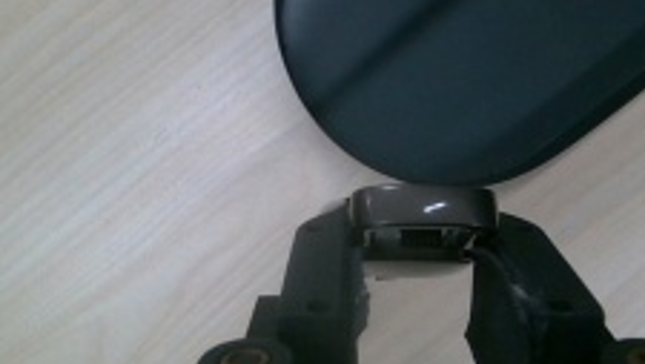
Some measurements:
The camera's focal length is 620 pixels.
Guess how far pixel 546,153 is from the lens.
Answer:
Somewhere near 27.8 cm.
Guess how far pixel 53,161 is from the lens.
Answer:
Somewhere near 29.3 cm.
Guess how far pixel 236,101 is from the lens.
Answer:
Somewhere near 29.1 cm.
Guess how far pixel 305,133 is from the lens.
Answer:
Somewhere near 29.0 cm.
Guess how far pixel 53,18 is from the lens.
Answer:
Somewhere near 29.3 cm.
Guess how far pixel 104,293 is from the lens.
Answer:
Somewhere near 29.4 cm.
